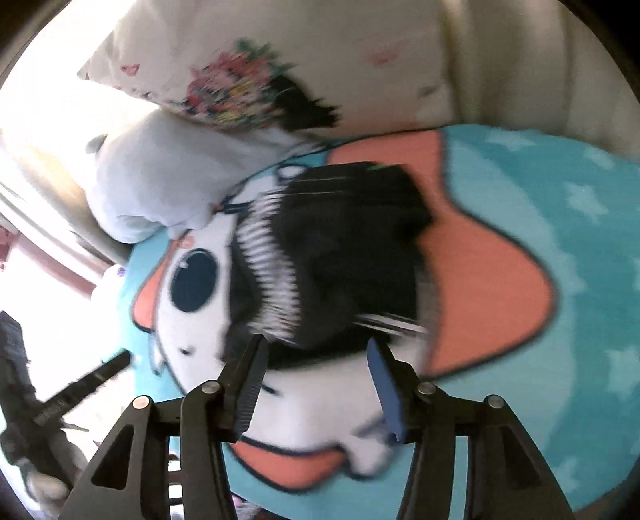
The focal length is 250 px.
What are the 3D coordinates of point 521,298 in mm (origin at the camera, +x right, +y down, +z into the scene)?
(155, 18, 138)

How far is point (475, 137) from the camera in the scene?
201 mm

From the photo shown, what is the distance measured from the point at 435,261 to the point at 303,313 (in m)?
0.110

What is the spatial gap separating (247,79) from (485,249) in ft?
0.805

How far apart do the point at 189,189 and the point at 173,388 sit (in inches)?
10.13

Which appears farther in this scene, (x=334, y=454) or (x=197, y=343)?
(x=197, y=343)

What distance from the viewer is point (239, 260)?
0.209m

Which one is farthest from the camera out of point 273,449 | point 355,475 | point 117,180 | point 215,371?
point 117,180

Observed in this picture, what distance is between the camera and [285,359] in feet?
0.619

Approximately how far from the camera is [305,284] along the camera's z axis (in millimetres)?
170

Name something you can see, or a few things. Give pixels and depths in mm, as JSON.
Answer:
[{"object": "pants", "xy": [340, 260], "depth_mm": 158}]

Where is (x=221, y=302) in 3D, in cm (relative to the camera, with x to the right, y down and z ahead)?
(-10.3, 3.0, 25.2)

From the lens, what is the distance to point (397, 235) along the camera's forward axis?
154mm

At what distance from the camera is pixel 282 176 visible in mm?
290

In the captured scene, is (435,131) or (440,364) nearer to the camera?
(440,364)

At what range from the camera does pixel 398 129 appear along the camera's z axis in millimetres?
235

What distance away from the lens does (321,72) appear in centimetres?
15.3

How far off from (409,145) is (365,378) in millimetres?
235
